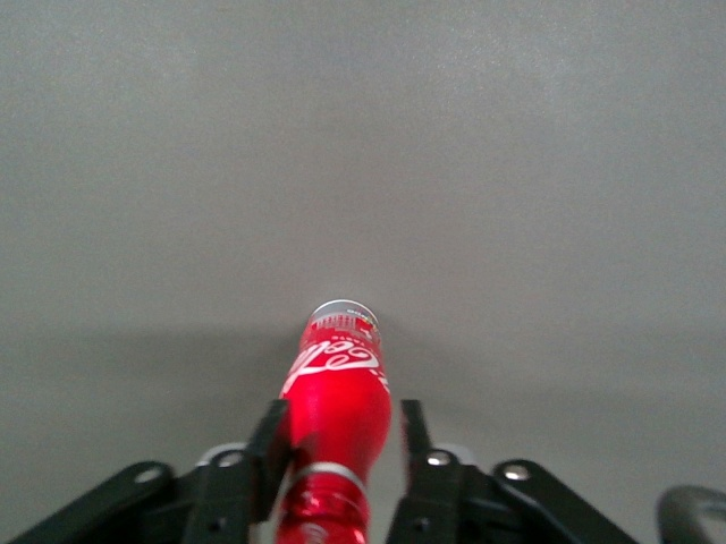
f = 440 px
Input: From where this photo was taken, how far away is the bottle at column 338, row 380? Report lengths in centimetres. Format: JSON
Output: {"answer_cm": 16.7}
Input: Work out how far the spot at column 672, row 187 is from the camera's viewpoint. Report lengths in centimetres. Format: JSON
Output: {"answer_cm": 28.4}
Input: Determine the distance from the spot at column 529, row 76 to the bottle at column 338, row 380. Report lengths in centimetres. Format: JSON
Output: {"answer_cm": 22.2}
